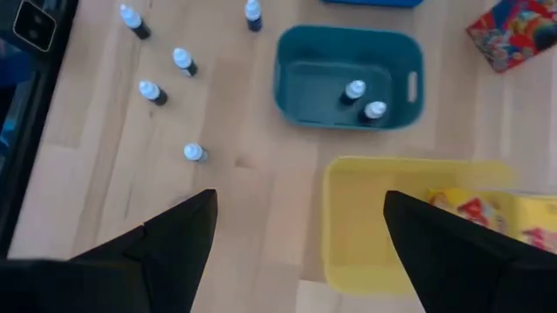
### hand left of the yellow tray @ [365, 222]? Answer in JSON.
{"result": true}

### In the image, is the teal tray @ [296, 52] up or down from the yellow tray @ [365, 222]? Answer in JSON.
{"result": "up"}

